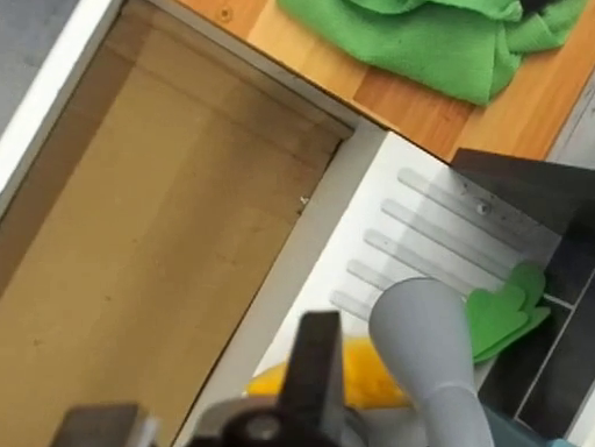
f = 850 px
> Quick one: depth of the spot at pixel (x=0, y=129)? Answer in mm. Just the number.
972
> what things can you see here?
there's an open drawer, a wooden countertop, a green cloth, a white ridged surface, a green leaf-shaped thing, something yellow, a grey rounded object and part of the gripper.
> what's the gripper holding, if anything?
can't tell for sure, its fingertips are blurry and close to something yellow
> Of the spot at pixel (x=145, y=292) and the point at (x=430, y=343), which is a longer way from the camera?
spot at pixel (x=145, y=292)
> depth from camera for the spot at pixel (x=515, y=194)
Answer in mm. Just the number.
402
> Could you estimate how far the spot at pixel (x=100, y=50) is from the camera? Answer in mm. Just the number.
503
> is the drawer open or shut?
the drawer is open.
